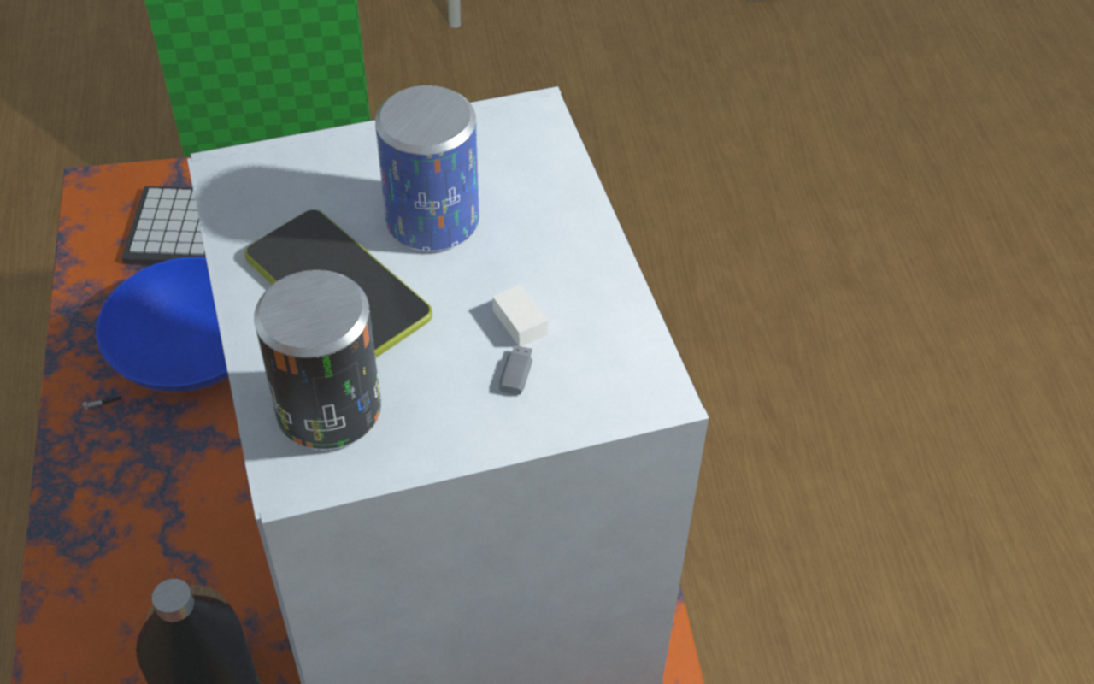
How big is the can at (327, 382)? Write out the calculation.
True span ≈ 12.4 cm
Opposite edges: (301, 272), (342, 446)
Apparent span = sqrt((342 - 301)^2 + (446 - 272)^2) = 179 px
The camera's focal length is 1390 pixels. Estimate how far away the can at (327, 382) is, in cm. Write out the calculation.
Depth = focal length * true span / apparent span = 1390 * 12.4 / 179 = 96.3 cm
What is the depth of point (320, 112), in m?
2.56
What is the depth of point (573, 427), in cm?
97.3
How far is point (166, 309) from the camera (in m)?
1.69
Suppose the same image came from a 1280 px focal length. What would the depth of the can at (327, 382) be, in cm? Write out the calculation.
Depth = focal length * true span / apparent span = 1280 * 12.4 / 179 = 88.7 cm
